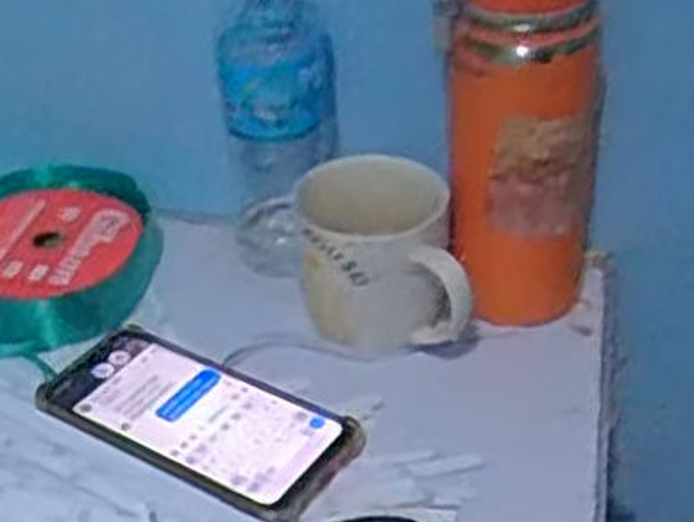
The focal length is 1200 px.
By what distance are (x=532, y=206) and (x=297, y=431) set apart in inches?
6.87

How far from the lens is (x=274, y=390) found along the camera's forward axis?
2.132ft

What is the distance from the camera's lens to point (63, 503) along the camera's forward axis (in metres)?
0.59

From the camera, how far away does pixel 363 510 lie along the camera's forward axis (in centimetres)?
58.7

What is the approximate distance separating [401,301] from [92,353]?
0.18 meters

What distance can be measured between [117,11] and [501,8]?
0.25 meters

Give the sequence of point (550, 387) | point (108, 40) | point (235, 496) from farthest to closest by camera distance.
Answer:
1. point (108, 40)
2. point (550, 387)
3. point (235, 496)

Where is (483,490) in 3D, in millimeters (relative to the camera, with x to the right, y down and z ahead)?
(67, 114, 600)

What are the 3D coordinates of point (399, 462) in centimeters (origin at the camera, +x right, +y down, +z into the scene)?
(2.6, 10.3, 61.6)

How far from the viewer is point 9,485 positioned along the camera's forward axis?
602mm

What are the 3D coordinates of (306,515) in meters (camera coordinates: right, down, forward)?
(-0.020, 0.123, 0.579)

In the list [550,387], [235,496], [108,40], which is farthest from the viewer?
[108,40]

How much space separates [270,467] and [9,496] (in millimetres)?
134

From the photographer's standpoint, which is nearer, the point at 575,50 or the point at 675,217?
the point at 575,50

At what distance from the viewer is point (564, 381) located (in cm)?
66.9

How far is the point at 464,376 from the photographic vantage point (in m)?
0.67

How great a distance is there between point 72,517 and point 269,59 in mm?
278

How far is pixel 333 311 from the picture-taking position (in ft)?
2.19

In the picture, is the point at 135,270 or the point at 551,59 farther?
the point at 135,270

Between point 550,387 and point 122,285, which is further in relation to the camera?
point 122,285

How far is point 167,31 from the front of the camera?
0.71 meters

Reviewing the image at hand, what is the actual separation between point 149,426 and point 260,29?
231mm

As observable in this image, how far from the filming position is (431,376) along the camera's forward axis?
66.5 cm
